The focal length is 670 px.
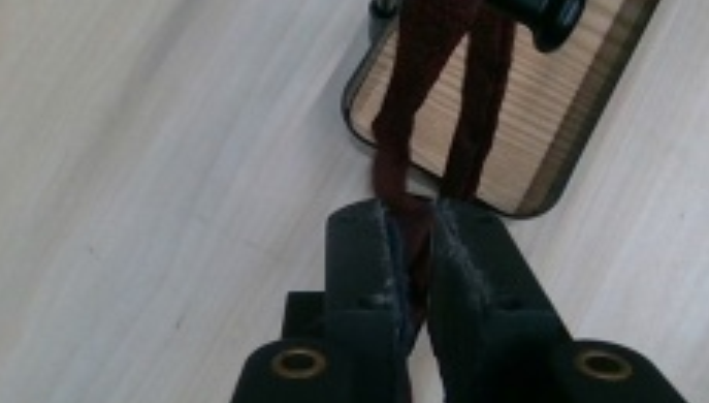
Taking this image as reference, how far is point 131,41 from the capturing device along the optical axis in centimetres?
31.8

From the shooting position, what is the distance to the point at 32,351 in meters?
0.299

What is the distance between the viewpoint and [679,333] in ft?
0.967

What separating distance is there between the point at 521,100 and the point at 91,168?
0.198 meters

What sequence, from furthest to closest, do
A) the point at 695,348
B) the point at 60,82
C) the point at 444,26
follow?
the point at 60,82
the point at 695,348
the point at 444,26

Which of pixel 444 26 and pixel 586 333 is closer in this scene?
pixel 444 26

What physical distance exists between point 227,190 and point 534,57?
0.151 m

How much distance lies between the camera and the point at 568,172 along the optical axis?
281 millimetres

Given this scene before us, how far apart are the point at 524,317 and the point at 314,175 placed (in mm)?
234

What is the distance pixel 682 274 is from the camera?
298 mm

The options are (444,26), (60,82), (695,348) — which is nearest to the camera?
(444,26)

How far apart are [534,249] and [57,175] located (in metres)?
0.220

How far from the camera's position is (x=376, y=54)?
11.66 inches

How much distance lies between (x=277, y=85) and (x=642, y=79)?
16.9 centimetres

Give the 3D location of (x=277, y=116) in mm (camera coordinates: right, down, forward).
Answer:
(-36, -39, 311)

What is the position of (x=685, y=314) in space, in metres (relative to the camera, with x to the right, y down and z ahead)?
(0.146, 0.050, 0.296)

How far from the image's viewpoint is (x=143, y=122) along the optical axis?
0.312 metres

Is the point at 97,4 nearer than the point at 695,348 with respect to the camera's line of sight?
No

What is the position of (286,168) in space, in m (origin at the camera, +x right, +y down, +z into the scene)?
(-0.031, -0.015, 0.308)

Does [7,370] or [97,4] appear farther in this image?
[97,4]

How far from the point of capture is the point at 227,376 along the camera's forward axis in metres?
0.296

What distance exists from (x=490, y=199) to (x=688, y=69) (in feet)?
0.371

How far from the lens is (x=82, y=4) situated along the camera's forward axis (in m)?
0.321
